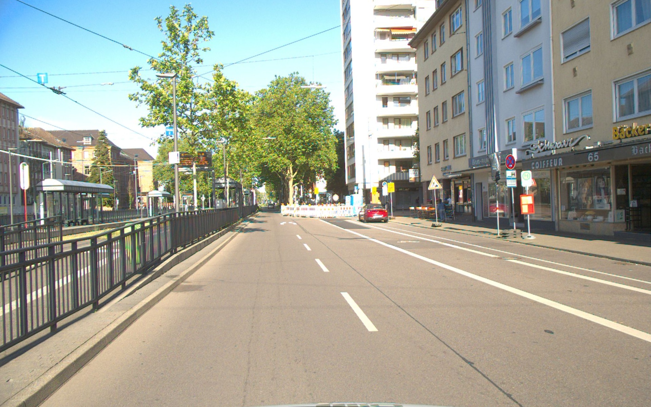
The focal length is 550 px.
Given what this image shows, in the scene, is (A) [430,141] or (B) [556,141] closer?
(B) [556,141]

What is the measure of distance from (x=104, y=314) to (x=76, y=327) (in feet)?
2.23

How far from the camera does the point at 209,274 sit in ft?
39.8

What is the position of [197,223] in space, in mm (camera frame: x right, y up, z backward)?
(-4239, -697, -17394)

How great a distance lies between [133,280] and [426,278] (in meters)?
5.78

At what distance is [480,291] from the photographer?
969 centimetres

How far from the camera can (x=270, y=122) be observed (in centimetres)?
7808

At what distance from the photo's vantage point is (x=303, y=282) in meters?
11.0

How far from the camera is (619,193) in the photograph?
817 inches

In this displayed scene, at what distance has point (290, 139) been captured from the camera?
78.8m

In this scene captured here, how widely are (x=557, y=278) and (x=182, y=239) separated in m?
9.21

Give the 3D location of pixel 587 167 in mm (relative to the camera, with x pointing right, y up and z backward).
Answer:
(10494, 1267, -22400)

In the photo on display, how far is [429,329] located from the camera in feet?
22.2

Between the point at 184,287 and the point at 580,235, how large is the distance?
55.9ft

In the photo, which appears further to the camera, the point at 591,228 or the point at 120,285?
the point at 591,228

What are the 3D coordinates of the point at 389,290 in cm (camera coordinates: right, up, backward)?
(107, -154, -987)

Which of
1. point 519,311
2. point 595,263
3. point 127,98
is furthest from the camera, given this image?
point 127,98

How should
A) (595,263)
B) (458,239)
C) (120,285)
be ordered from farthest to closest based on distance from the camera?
(458,239) > (595,263) > (120,285)

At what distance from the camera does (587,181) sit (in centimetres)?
2276

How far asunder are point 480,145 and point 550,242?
15097 millimetres

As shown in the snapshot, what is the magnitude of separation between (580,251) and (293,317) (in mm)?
12516

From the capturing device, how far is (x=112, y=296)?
8.35 metres

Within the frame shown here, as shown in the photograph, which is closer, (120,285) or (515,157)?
(120,285)
